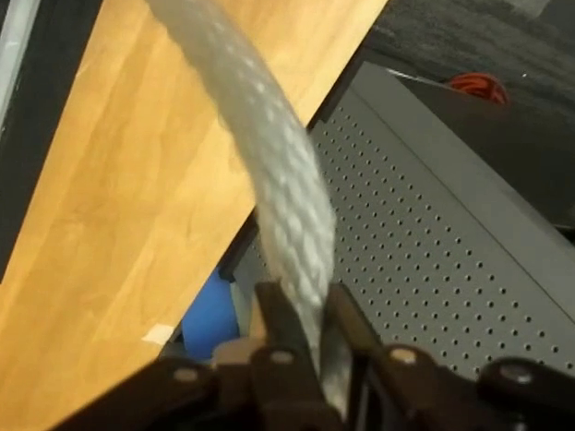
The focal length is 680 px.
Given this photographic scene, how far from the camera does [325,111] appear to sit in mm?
1287

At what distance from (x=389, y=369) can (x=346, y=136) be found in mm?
1144

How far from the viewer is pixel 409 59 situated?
155.2cm

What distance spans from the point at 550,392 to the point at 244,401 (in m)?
0.052

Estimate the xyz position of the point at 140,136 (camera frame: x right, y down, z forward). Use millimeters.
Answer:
(-96, -52, 437)

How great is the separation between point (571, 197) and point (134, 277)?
80.0 centimetres

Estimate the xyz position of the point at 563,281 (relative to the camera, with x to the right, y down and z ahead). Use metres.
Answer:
(0.340, 0.084, 0.906)

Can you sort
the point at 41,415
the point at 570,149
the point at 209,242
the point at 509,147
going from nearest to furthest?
the point at 209,242, the point at 41,415, the point at 509,147, the point at 570,149

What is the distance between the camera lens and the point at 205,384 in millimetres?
115

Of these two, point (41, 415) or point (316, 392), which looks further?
point (41, 415)

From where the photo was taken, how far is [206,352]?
1.551 metres

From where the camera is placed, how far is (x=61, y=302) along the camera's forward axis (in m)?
0.501

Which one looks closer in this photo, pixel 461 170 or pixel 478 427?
pixel 478 427

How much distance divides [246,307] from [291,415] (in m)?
1.404

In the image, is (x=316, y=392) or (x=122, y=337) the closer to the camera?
(x=316, y=392)

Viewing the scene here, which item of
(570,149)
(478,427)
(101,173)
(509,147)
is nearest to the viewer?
(478,427)

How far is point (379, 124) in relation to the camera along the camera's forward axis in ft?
3.935

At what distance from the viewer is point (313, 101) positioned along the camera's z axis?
0.484m

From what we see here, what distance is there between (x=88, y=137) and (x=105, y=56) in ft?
0.181

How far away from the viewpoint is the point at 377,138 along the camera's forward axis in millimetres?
1194

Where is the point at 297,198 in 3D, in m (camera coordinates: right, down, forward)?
(0.002, -0.004, 0.151)

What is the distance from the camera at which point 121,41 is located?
1.276 ft

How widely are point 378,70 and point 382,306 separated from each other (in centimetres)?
41.8
